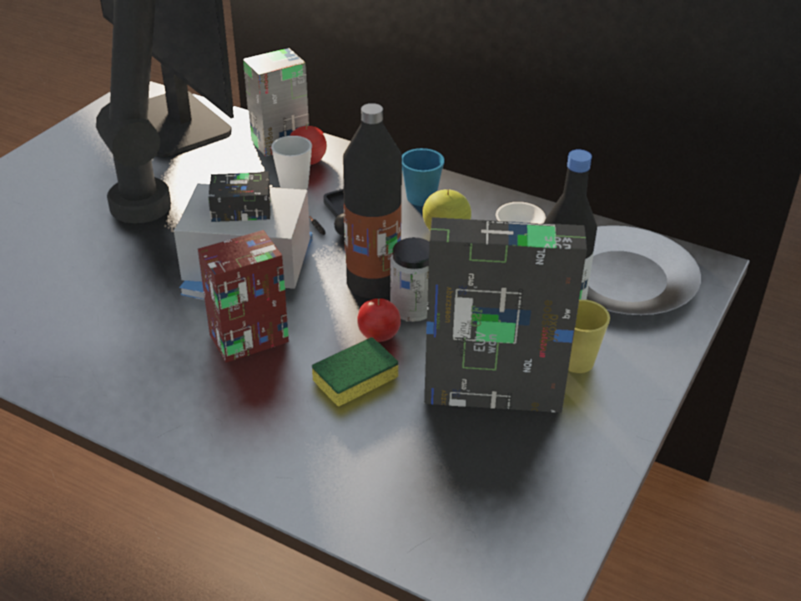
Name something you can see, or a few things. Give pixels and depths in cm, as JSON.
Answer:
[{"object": "sponge", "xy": [355, 371], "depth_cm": 144.9}]

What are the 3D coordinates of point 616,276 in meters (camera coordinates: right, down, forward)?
(0.350, -0.039, 1.667)

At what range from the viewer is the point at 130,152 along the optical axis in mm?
1694

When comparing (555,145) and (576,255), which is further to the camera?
(555,145)

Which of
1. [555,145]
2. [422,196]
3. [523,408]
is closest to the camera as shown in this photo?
[523,408]

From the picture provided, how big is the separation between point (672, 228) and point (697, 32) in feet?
1.43

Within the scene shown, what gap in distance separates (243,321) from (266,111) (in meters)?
0.57

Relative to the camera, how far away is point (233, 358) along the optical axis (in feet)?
4.94

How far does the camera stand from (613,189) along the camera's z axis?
86.45 inches

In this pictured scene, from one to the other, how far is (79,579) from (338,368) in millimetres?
1170

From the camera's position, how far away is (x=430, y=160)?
183.3 centimetres

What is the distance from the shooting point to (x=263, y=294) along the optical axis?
1463 millimetres

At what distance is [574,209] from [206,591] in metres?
1.33

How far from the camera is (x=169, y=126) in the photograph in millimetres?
2019

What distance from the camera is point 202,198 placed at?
1639 millimetres

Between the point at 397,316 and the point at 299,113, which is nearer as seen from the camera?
the point at 397,316

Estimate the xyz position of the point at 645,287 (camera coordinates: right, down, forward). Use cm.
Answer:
(39.2, -2.1, 164.6)

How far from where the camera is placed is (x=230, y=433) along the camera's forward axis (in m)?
1.40
